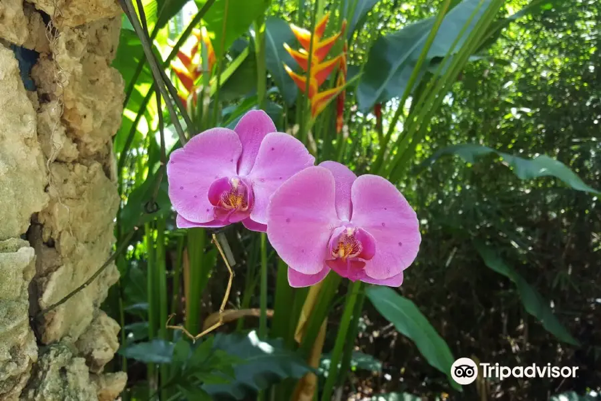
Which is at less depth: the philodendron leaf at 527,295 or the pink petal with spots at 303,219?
the pink petal with spots

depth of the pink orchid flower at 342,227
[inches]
approximately 17.1 inches

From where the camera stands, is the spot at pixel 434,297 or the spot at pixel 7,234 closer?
the spot at pixel 7,234

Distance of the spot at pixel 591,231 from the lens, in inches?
approximately 49.2 inches

